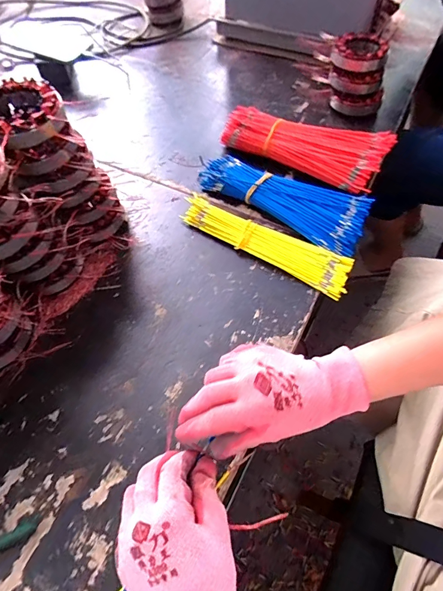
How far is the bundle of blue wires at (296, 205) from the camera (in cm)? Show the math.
Edge pixels: (198, 179), (363, 228)
Actual span ≈ 24.8 cm
Apparent span = √((363 - 198)² + (228 - 179)²) = 172 px
Focal length ≈ 370 px
Distance from the camera = focal length × actual span / apparent span = 370 × 24.8 / 172 = 53.3 cm
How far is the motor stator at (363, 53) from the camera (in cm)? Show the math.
Edge pixels: (330, 52), (387, 52)
Actual span ≈ 9.4 cm
Apparent span = 387 - 330 = 57 px
Distance from the camera = focal length × actual span / apparent span = 370 × 9.4 / 57 = 61.0 cm
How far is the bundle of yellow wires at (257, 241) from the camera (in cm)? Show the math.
Edge pixels: (183, 214), (346, 280)
Actual span ≈ 23.6 cm
Apparent span = √((346 - 183)² + (280 - 214)²) = 176 px
Distance from the camera = focal length × actual span / apparent span = 370 × 23.6 / 176 = 49.6 cm
